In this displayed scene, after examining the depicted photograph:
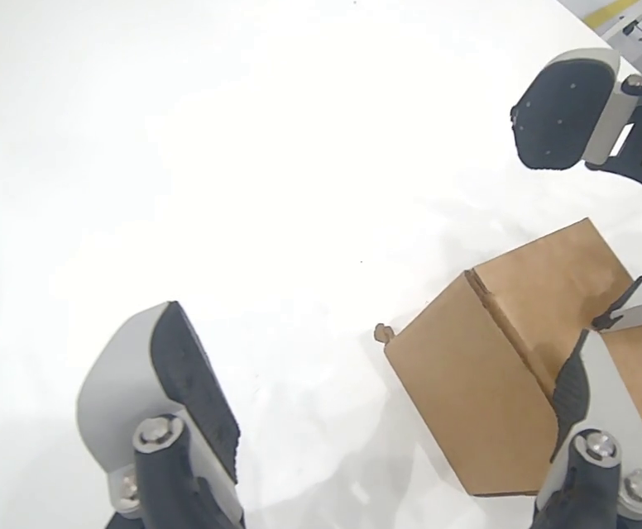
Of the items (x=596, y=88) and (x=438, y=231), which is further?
(x=438, y=231)

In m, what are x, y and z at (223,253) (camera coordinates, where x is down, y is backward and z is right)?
(-0.005, -0.203, -0.046)

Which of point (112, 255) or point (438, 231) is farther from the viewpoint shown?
point (438, 231)

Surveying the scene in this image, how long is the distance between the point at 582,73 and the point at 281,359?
0.595 ft

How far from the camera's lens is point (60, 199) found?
19.7cm

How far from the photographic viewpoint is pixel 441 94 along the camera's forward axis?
1.070 ft

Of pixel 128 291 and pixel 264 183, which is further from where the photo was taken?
pixel 264 183

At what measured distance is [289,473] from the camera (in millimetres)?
155

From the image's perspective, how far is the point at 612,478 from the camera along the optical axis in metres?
0.062

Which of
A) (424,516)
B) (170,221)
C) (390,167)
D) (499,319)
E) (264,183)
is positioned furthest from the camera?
(390,167)

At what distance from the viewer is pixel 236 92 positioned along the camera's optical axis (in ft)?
0.865

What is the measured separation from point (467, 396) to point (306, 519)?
81 mm

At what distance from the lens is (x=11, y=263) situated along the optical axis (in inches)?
6.95

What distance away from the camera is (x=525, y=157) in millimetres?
205

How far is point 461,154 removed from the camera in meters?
0.293

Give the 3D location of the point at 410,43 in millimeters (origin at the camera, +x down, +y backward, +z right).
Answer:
(-190, -353, 77)

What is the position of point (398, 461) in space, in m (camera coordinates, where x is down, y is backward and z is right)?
(0.089, -0.166, 0.034)

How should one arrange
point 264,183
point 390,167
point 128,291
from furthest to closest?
point 390,167, point 264,183, point 128,291

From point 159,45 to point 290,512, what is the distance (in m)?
0.273

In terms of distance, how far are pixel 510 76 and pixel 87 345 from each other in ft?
1.330

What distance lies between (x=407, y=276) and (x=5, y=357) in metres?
0.181

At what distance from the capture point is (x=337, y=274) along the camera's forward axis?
21.2cm

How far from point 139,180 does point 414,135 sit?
18.2 cm
